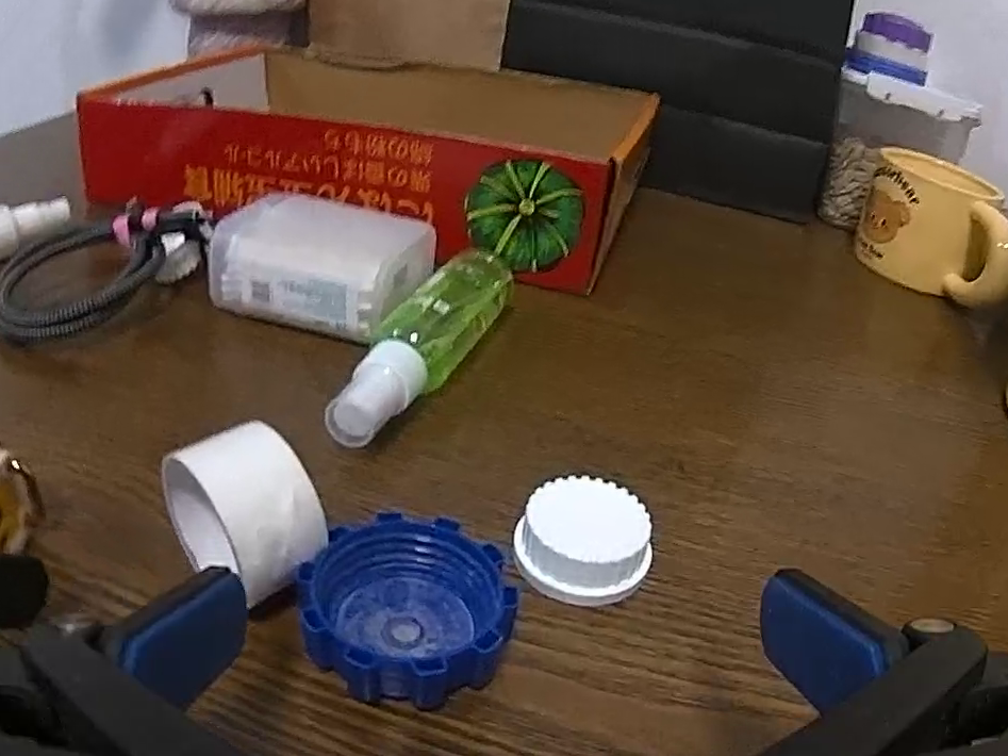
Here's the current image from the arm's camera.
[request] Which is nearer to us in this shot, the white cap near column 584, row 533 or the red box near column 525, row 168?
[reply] white cap
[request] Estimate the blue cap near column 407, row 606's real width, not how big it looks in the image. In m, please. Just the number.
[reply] 0.053
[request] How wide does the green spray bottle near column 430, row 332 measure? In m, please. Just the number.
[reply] 0.032
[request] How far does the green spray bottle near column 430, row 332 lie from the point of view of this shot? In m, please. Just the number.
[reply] 0.295
